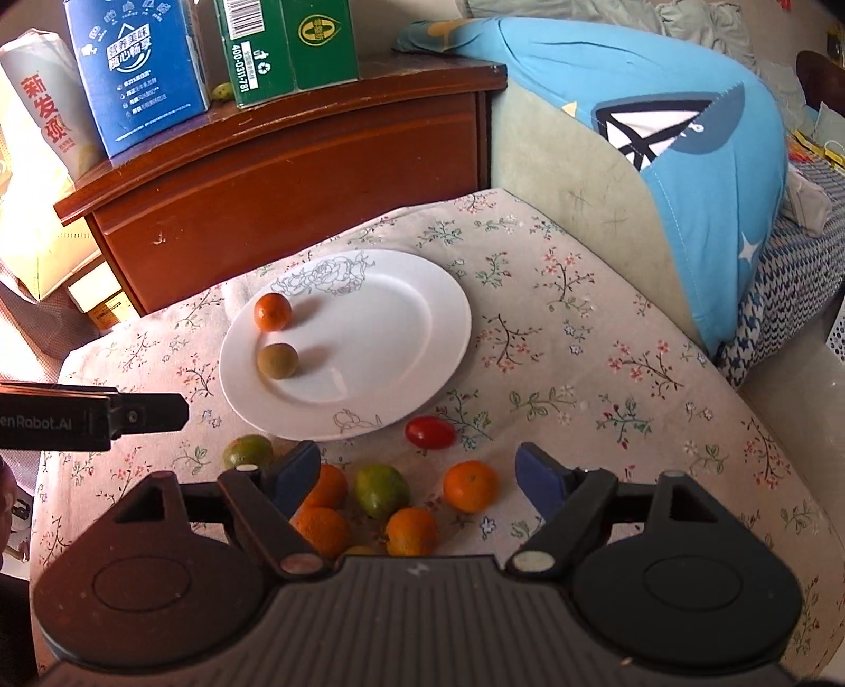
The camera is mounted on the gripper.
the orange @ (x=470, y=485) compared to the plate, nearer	The orange.
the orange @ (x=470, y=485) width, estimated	3.0cm.
